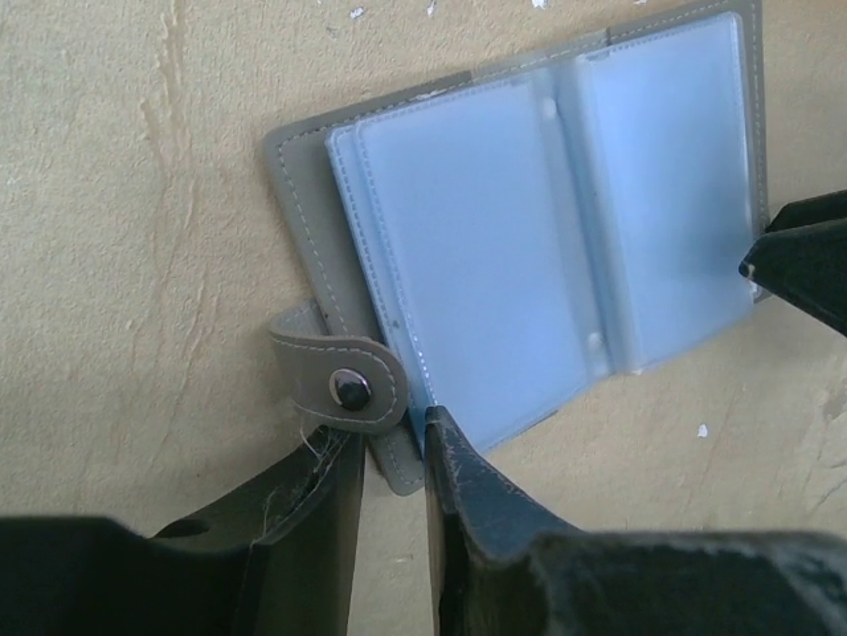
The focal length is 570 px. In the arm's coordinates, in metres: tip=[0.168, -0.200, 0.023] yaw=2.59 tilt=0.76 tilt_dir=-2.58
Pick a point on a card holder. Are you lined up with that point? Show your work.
Card holder: pixel (548, 198)
Spot straight below the gripper: (390, 417)
Error right in the image: about 0.047 m
Error up in the image: about 0.058 m
Image right, in the arm's axes = (cos(yaw), sin(yaw)) = (cos(2.59), sin(2.59)) = (-0.852, 0.524)
Image up, in the arm's axes = (-sin(yaw), cos(yaw)) = (-0.524, -0.852)
Move = error right * image right + error up * image up = 0.047 * (-0.852, 0.524) + 0.058 * (-0.524, -0.852) = (-0.070, -0.025) m
New position = tip + move = (0.168, -0.200) + (-0.070, -0.025) = (0.098, -0.225) m
Length of the move = sqrt((-0.070)^2 + (-0.025)^2) = 0.074 m
Lined up (within 0.02 m)? 0.074 >= 0.02, so no
